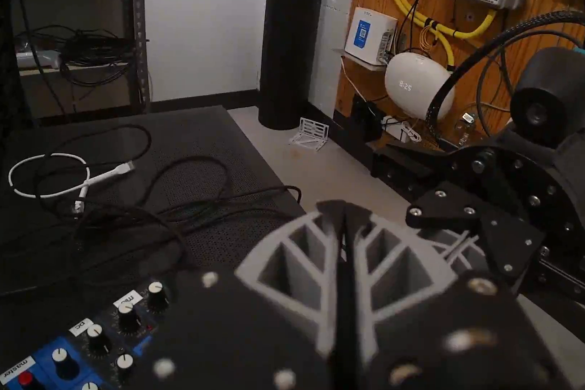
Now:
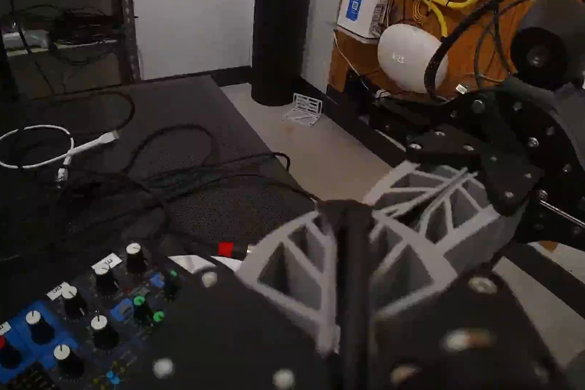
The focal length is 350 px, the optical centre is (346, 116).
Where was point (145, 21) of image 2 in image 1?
[156, 44]
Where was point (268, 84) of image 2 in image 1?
[277, 111]
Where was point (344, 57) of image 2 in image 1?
[351, 83]
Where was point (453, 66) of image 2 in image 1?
[460, 96]
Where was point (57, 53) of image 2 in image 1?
[68, 75]
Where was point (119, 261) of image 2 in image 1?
[140, 298]
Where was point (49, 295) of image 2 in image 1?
[73, 331]
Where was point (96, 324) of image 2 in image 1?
[121, 363]
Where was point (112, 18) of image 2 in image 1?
[123, 41]
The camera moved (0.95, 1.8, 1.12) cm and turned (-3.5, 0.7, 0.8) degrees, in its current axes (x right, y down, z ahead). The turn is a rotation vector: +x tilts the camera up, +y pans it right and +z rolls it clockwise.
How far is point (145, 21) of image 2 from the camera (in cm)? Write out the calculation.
Same point in image 1: (156, 44)
Lens distortion: too large to triangulate
Depth: about 152.7 cm
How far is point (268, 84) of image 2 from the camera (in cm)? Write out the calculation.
Same point in image 1: (277, 111)
Lens distortion: small
Without the rotation = (277, 111) rotated by (3.5, -0.7, -0.8) degrees = (272, 91)
Shift in y = 91 - 84 = 7 px, too small to triangulate
Depth: about 178.9 cm
